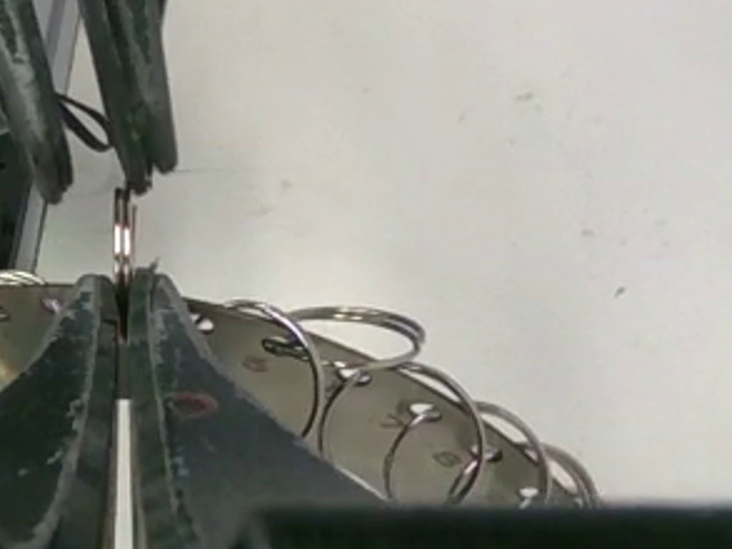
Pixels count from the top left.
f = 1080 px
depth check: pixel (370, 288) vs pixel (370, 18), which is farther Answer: That would be pixel (370, 18).
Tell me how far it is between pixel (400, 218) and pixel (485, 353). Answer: That's roughly 8.5 cm.
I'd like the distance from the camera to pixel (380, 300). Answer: 51.1 cm or so.
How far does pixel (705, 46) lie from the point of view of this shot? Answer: Around 62.6 cm.
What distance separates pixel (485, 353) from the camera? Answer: 49.5 cm from the camera.
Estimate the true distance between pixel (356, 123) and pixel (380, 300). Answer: Roughly 11.8 cm.
